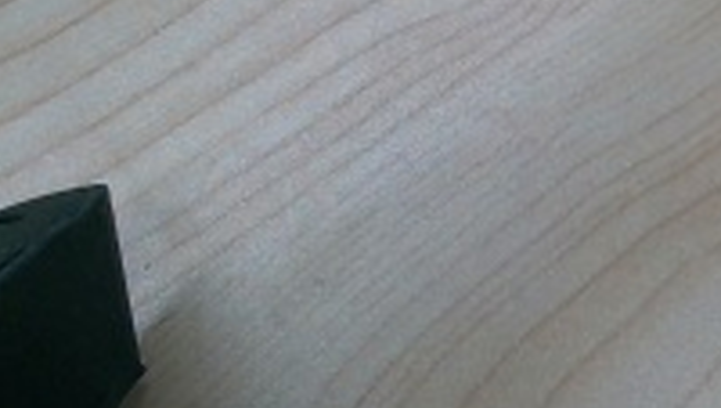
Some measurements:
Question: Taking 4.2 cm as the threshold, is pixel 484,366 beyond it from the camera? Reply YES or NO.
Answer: YES

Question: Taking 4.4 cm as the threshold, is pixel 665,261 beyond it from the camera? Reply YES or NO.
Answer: YES

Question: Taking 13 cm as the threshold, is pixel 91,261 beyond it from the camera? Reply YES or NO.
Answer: NO

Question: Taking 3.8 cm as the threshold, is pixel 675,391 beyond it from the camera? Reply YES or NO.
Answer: YES

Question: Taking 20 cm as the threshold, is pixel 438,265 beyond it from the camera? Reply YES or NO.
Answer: NO

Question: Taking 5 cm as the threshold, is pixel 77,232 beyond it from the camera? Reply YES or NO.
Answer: YES

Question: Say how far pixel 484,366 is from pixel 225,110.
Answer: Roughly 5.2 cm

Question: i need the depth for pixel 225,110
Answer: Roughly 11.6 cm

